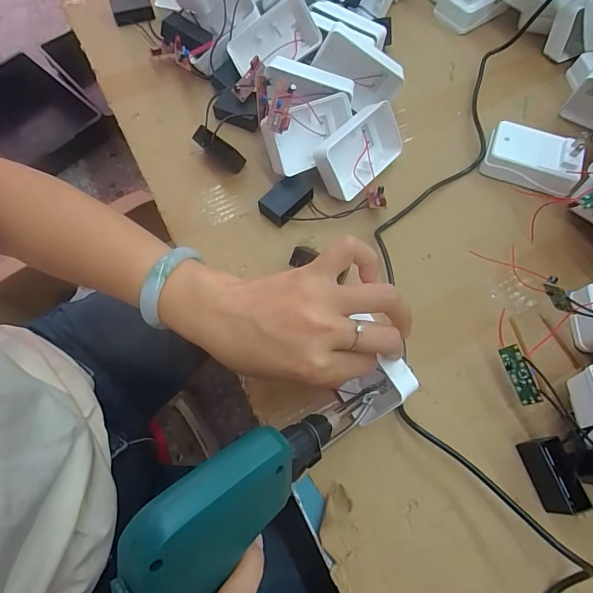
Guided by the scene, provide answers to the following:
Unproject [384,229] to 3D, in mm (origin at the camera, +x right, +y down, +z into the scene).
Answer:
(84, -64, 372)

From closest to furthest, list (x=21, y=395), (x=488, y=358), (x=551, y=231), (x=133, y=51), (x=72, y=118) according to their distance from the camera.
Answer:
(x=21, y=395)
(x=488, y=358)
(x=551, y=231)
(x=133, y=51)
(x=72, y=118)

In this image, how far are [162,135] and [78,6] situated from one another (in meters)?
0.262

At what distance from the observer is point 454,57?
468 mm

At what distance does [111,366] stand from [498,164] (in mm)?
490

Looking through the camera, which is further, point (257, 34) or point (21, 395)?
point (257, 34)

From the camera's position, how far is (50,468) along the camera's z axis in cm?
27.4

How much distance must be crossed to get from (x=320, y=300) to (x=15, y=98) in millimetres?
1869

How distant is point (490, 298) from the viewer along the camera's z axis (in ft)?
1.129

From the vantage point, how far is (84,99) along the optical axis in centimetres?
140.2

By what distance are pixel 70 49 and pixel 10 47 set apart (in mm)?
373

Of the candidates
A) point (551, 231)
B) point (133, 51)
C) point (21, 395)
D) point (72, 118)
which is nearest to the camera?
point (21, 395)

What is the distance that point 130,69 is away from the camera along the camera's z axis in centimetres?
45.5

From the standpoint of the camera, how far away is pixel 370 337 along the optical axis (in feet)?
0.742

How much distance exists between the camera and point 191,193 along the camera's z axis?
0.390m

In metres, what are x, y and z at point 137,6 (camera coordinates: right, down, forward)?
(-0.196, -0.357, 0.478)

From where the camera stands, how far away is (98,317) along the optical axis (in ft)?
1.637

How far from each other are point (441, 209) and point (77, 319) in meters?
0.452

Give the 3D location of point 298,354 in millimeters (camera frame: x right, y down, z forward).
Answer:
(1, 32, 219)

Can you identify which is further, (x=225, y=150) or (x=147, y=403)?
(x=147, y=403)

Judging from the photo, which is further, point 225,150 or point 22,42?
point 22,42

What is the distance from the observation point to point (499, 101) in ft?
1.460

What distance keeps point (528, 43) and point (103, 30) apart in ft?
1.721
